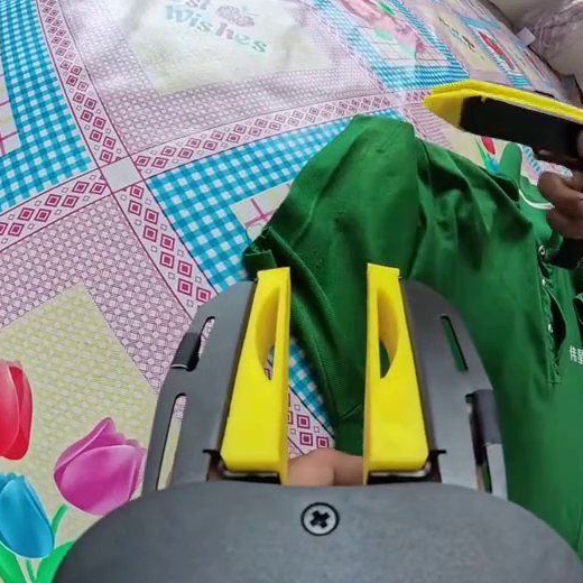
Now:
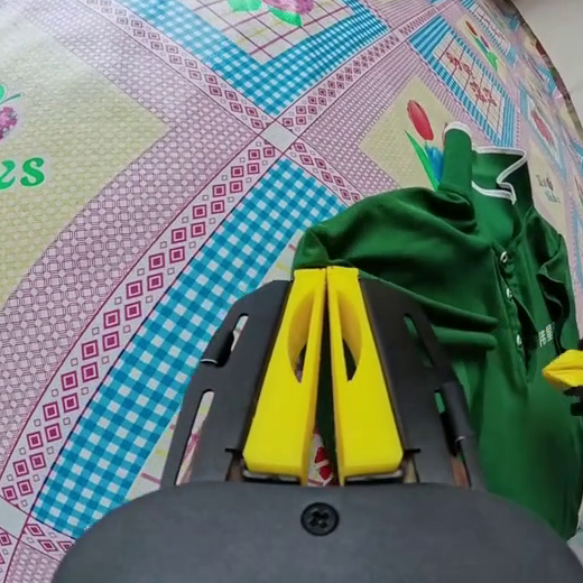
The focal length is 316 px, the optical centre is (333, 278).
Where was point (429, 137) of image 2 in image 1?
[492, 151]
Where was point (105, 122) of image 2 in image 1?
[301, 50]
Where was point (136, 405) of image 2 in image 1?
[270, 163]
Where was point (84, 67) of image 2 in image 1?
[292, 24]
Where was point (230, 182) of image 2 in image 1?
[361, 105]
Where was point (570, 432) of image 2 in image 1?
out of view
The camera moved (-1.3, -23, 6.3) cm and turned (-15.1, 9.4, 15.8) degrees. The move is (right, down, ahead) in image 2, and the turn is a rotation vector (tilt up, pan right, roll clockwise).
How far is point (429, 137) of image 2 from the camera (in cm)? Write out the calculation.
In image 1: (492, 151)
Lens distortion: too large to triangulate
Depth by eye ≈ 40.9 cm
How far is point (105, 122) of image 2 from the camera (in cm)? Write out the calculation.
In image 1: (301, 50)
Lens distortion: too large to triangulate
Depth by eye ≈ 18.2 cm
